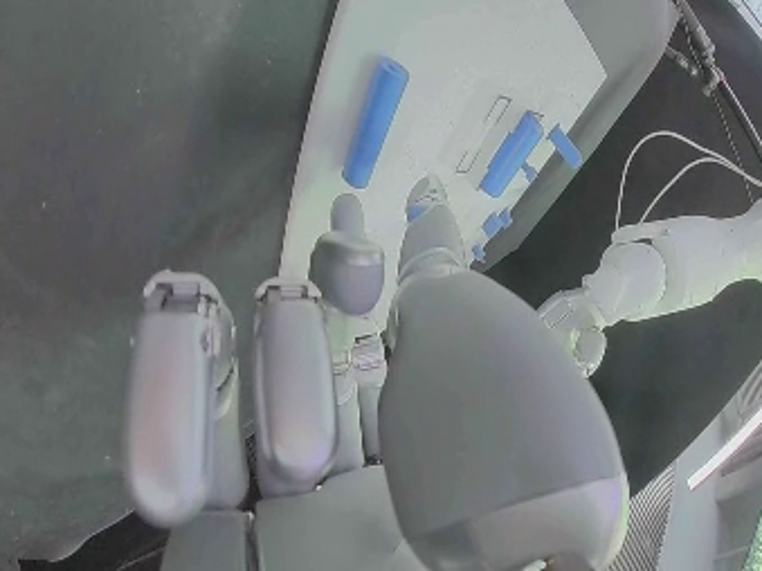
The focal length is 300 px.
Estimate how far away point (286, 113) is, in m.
0.11
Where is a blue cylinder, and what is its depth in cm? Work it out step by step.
Location: (389, 79)
Opposite edges: (349, 183), (395, 64)
Size in the image = sqrt((395 - 349)^2 + (183 - 64)^2) = 128 px
Physical size ≈ 5.0 cm
Distance from the camera = focal length * physical size / size in the image = 300 * 5.0 / 128 = 11.7 cm
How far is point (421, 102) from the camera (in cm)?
15.3
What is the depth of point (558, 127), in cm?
29.2
